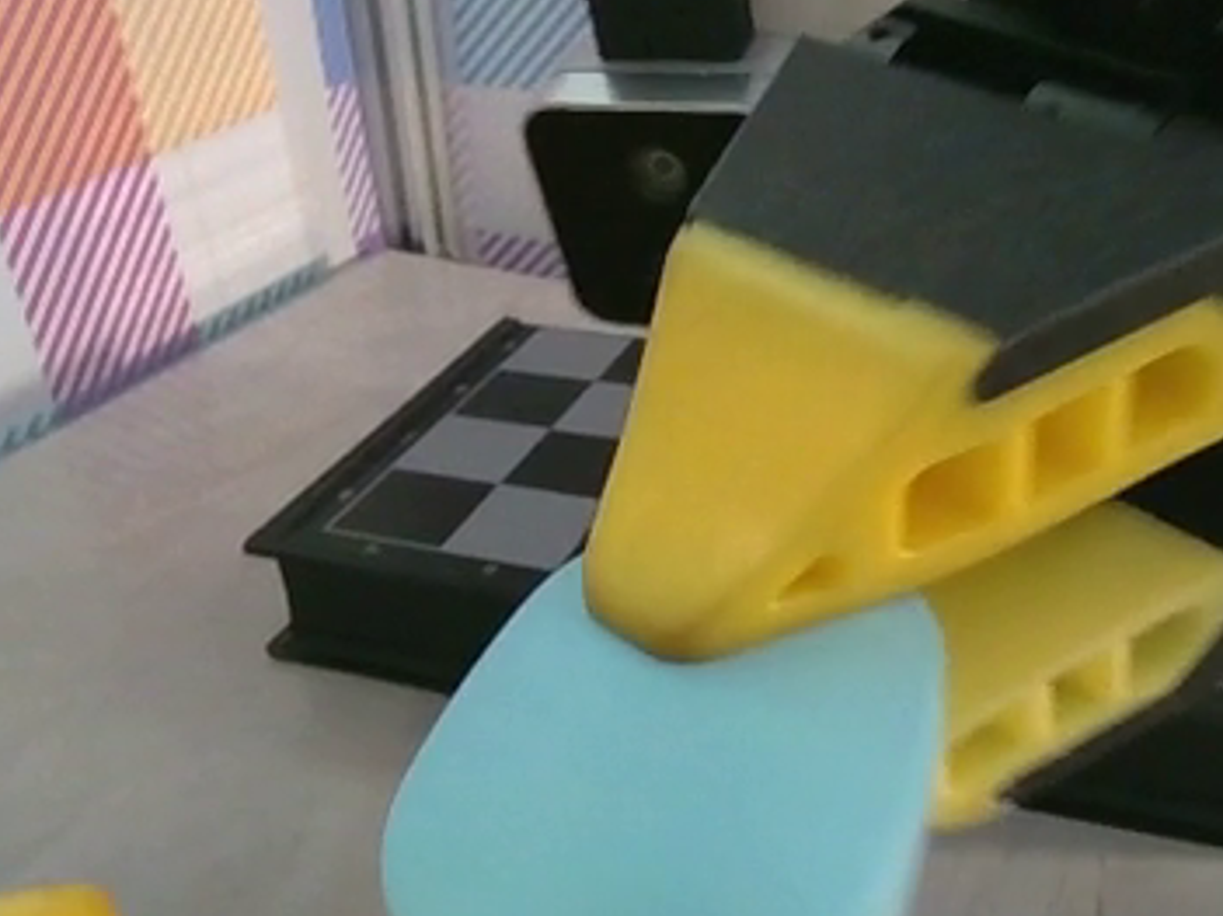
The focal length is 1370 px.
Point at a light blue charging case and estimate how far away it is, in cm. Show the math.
Location: (649, 862)
Edges: (383, 849), (907, 903)
Apparent size = √((907 - 383)² + (903 - 849)²) = 527 px
Physical size ≈ 4.1 cm
Distance from the camera = focal length × physical size / apparent size = 1370 × 4.1 / 527 = 10.7 cm
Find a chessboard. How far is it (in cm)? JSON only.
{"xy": [426, 534], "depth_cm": 42.8}
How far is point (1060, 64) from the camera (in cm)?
14.5
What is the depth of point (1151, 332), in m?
0.118
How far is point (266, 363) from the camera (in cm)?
63.0
